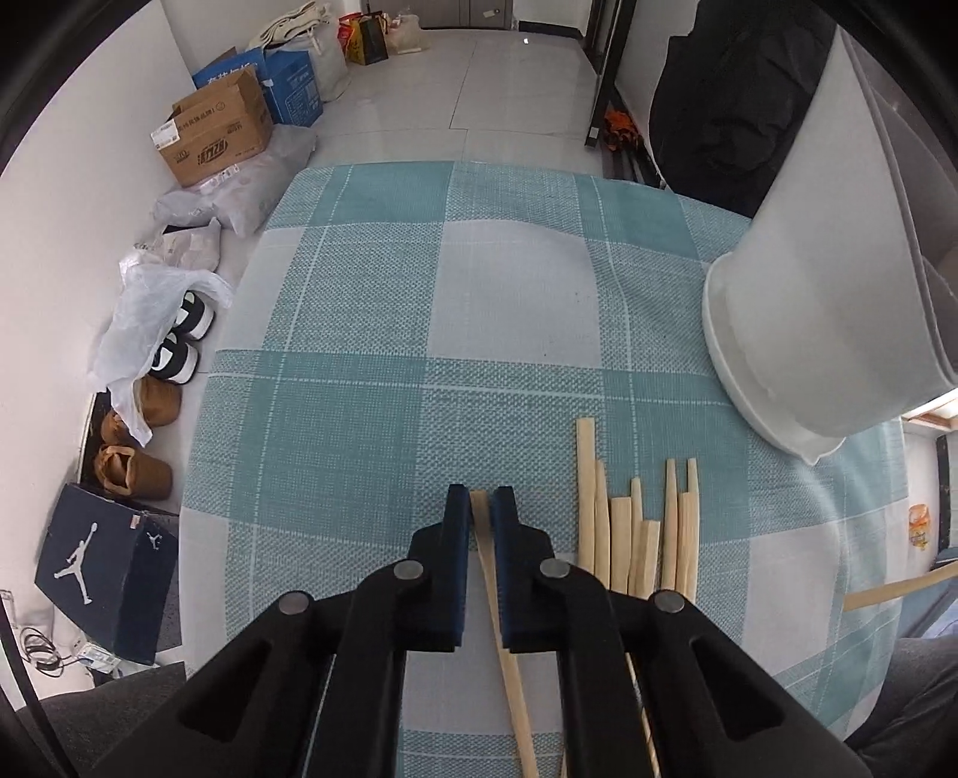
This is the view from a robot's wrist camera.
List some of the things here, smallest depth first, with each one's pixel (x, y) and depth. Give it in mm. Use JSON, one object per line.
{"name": "black and white shoe", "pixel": [176, 361], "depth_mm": 520}
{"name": "black and white shoe", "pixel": [194, 319], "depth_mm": 553}
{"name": "white plastic bag", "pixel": [242, 195], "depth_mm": 594}

